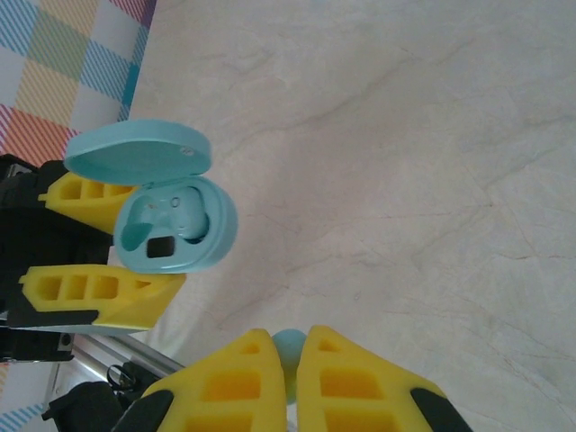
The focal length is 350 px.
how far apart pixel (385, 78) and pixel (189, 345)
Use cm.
43.6 centimeters
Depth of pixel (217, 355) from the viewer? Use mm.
76 millimeters
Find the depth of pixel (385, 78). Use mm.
408 millimeters
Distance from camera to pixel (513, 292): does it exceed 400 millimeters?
no
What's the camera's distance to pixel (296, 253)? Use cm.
43.4 centimeters
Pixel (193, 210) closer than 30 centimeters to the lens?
yes
